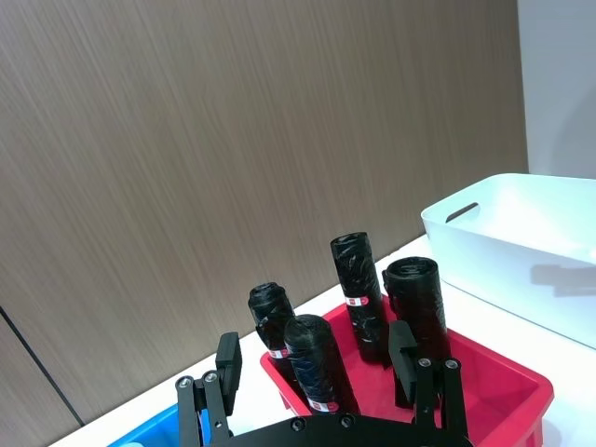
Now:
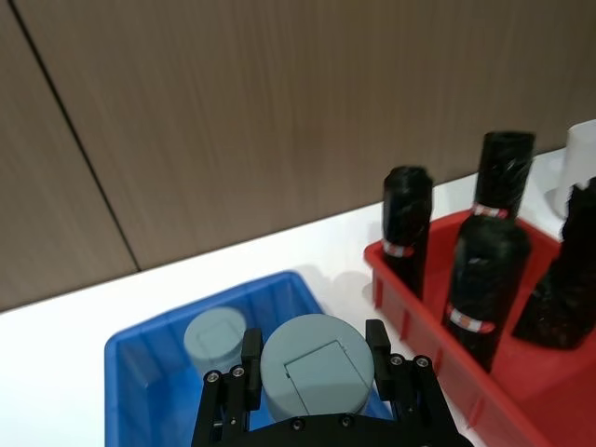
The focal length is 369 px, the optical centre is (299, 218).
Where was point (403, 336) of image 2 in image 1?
hidden
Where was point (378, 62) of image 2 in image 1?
[257, 198]
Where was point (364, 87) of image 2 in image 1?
[252, 218]
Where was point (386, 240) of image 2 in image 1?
[267, 348]
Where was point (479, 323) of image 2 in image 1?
[325, 405]
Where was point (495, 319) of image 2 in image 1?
[336, 399]
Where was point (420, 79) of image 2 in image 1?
[299, 200]
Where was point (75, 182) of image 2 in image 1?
[10, 357]
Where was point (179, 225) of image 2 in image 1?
[114, 372]
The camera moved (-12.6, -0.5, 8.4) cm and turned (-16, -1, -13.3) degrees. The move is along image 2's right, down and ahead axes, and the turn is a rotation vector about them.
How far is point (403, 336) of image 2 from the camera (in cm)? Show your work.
In image 1: hidden, so can't triangulate
Estimated depth ≈ 35.7 cm
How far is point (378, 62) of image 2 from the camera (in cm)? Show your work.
In image 1: (257, 198)
Lens distortion: small
With the camera's turn undone = (257, 198) rotated by (16, 1, 13.3) degrees = (280, 82)
Parallax in x = 280 - 378 = -98 px
Pixels from centre = 280 - 299 = -19 px
Depth = (focal length * move right - pixels from centre * move ahead) / parallax = (369 * (-12.6) - (-19) * 8.4) / (-98) = (-4649.4 - (-159.6)) / (-98) = -4489.8 / (-98) = 45.8 cm
